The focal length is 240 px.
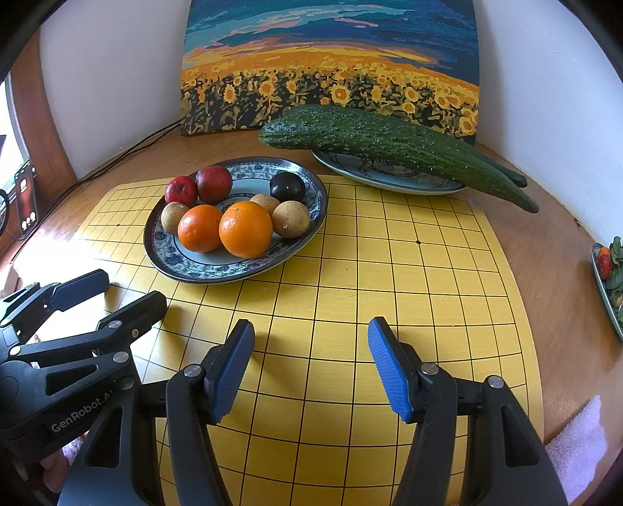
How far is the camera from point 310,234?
0.482 feet

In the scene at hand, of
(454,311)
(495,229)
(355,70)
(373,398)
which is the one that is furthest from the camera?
(355,70)

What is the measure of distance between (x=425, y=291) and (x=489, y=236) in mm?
101

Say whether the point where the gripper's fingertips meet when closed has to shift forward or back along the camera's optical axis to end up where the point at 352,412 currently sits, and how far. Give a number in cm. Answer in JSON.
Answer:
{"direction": "back", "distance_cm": 3.2}

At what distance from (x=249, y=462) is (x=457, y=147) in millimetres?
273

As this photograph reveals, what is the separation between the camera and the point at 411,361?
79 millimetres

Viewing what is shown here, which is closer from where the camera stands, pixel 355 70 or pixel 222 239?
pixel 222 239

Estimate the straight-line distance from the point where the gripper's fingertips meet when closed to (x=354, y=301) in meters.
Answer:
0.03

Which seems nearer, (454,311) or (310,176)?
(454,311)

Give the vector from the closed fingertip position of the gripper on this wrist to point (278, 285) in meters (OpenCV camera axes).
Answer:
(-0.021, -0.022, 0.015)

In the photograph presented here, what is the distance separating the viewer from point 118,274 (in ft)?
0.49

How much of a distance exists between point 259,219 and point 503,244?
0.690ft

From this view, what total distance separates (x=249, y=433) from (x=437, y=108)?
1.359 ft

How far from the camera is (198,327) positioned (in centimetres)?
12.5

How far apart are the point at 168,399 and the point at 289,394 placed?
6.4 cm

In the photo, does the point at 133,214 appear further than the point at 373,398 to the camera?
Yes

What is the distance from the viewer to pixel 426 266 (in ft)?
0.50

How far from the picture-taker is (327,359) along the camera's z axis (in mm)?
115

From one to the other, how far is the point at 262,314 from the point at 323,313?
3.5 centimetres

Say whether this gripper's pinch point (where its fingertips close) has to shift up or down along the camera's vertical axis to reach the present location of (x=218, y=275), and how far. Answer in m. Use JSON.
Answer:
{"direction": "up", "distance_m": 0.028}

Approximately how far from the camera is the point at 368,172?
0.22 m

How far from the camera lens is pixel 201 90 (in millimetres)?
291

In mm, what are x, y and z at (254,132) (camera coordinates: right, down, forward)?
(-88, -194, 318)

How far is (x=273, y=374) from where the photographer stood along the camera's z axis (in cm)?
11.0

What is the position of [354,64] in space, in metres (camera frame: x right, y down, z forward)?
(0.060, -0.282, 0.251)

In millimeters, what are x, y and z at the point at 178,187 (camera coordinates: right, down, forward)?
(-108, -60, 165)

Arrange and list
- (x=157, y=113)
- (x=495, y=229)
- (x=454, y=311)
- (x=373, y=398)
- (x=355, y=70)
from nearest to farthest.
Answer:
(x=373, y=398) < (x=454, y=311) < (x=495, y=229) < (x=355, y=70) < (x=157, y=113)
